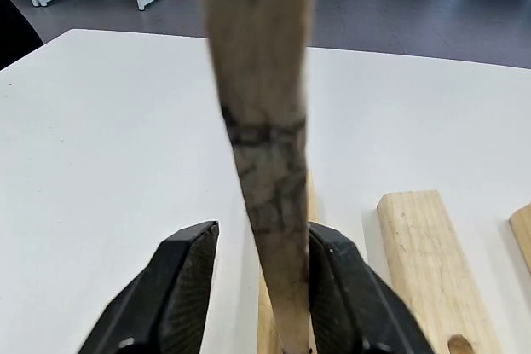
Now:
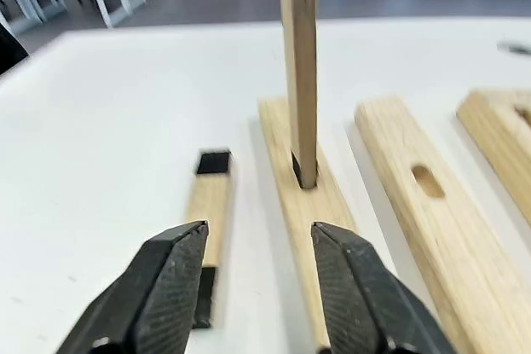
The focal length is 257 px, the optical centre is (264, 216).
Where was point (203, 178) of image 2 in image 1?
hidden
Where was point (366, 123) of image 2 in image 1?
[392, 234]
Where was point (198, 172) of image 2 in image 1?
hidden
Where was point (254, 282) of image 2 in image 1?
out of view
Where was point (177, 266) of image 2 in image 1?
on the gripper
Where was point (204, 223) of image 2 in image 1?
on the gripper
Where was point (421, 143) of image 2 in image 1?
[465, 291]
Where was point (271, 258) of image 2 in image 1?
out of view
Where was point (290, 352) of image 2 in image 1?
out of view
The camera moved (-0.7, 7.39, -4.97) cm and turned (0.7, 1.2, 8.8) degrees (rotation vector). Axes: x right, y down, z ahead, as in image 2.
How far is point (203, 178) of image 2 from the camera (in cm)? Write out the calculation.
Match in image 1: hidden, so can't triangulate
Depth: about 18.0 cm
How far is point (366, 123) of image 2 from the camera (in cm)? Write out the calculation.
Match in image 1: (392, 234)
Lens distortion: small
Without the rotation = (392, 234) rotated by (-0.7, -1.2, -8.8) degrees = (387, 218)
Shift in y = 218 - 123 = 95 px
Pixels from centre = 218 - 216 = 2 px
Depth = (focal length * move down - pixels from centre * move ahead) / shift = (257 * 7.39 - 2 * (-4.97)) / 95 = (1899.23 - (-9.94)) / 95 = 1909.17 / 95 = 20.1 cm
